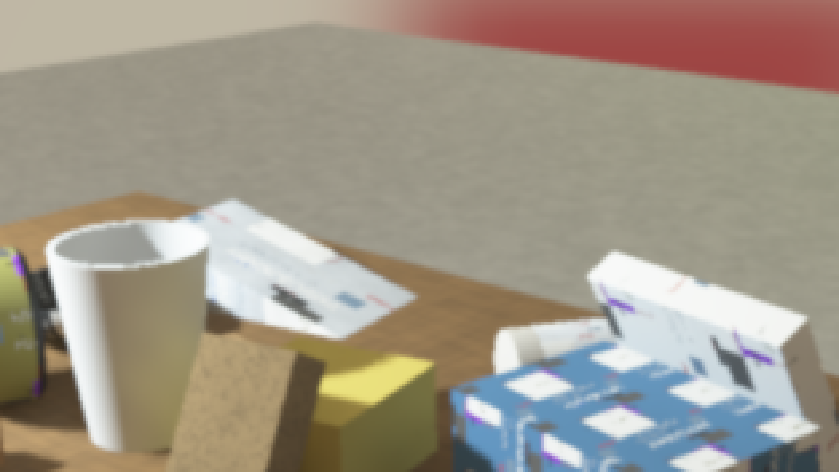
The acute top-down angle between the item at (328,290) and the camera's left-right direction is 32 degrees.
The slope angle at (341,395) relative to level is 0 degrees.
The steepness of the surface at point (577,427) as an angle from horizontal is 0 degrees.
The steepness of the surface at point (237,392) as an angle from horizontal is 59 degrees.
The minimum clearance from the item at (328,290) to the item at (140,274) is 13.1 centimeters.
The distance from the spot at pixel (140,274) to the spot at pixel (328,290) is 24.9 centimeters.
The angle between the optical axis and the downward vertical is 73 degrees.
